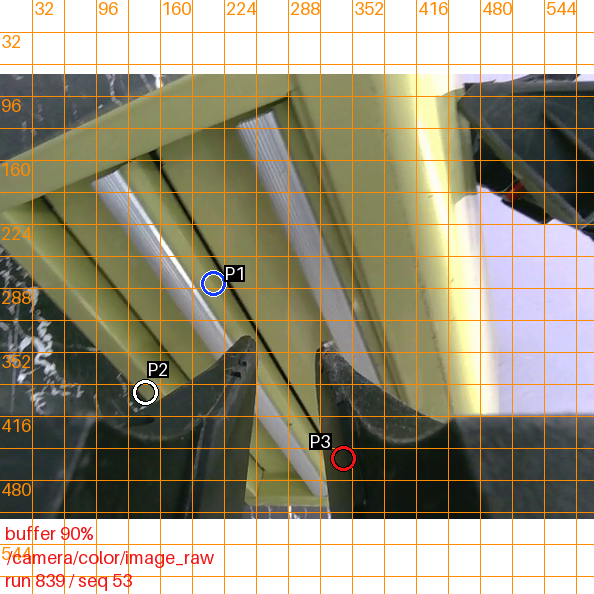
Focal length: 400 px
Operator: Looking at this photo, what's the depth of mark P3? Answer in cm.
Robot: 7.4cm
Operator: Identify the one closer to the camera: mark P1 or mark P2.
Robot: Mark P1
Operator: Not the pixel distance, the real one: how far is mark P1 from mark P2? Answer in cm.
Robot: 9.1cm
